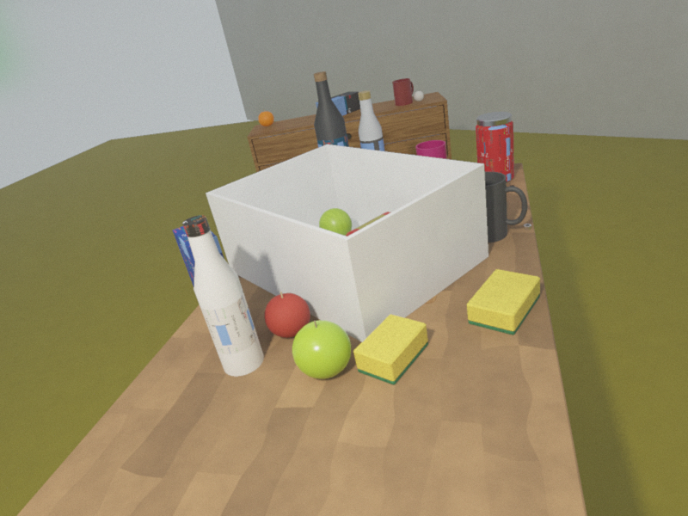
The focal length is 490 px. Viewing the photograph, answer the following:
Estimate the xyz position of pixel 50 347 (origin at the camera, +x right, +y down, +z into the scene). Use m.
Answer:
(-1.236, 0.375, 2.062)

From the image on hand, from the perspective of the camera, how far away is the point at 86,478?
580 millimetres

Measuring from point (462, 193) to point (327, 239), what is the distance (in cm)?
24.4

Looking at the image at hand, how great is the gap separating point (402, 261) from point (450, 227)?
0.113 m

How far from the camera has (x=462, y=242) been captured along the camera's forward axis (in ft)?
2.621

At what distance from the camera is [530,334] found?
0.663m

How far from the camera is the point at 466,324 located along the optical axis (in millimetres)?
708

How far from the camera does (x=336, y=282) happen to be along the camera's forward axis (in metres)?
0.693

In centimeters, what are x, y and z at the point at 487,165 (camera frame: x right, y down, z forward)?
(33.0, -21.3, 113.0)

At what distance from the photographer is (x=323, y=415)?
60.0 centimetres

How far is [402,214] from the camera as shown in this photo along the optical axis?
2.252 ft

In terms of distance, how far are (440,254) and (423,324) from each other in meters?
0.149

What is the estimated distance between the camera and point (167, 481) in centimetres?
55.5

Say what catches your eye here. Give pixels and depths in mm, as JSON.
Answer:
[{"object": "bottle", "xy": [223, 303], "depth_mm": 642}, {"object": "jar", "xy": [495, 143], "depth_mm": 1096}, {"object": "sponge", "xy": [504, 301], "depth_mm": 681}]

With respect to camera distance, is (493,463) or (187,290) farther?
(187,290)

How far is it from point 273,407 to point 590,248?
5.775 feet

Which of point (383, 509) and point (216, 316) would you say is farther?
point (216, 316)

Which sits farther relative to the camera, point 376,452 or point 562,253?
point 562,253
